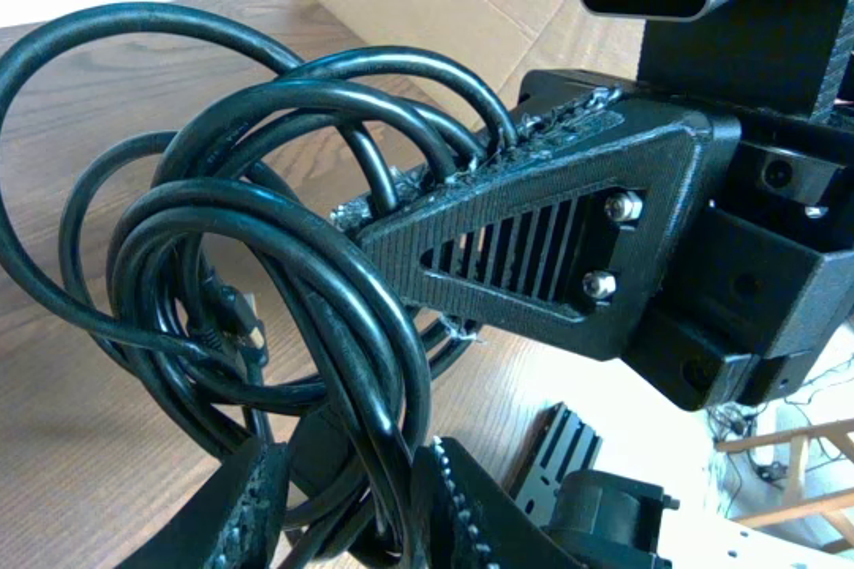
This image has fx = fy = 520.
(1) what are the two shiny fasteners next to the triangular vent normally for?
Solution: Holding parts together.
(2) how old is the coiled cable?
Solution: Can't tell from a photo.
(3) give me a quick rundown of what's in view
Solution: A bundle of glossy black cable is looped up over a wood-grain surface, with dark gripper jaws at the bottom edge. To the right is a black ridged plastic assembly with a triangular slotted opening and metal fasteners. Part of a cardboard-coloured surface shows at the top, and there's some wooden framing and loose wires off to the lower right.
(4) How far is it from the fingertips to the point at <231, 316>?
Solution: About 5.7 cm
